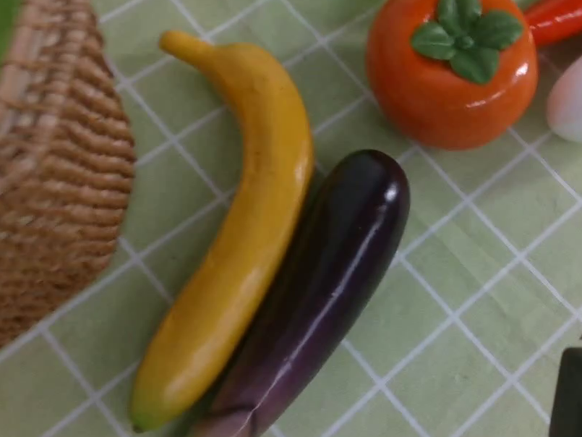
[request] Tell me the distance between the camera and the eggplant at (315,279).
A. 27.5 cm B. 19.6 cm
[reply] A
[request] Find the depth of the spot at (228,95).
A. 32.3 cm B. 69.3 cm
[reply] A
[request] Estimate the distance from the camera to the spot at (405,314).
A. 7.1 cm B. 14.8 cm C. 31.2 cm
[reply] C
[request] Along the optical axis, what's the offset from the spot at (81,163) to the spot at (499,407)?
A. 6.6 cm B. 4.5 cm C. 14.1 cm D. 9.6 cm
[reply] A
[request] the depth at the spot at (578,160)?
A. 35.5 cm B. 20.9 cm
[reply] A
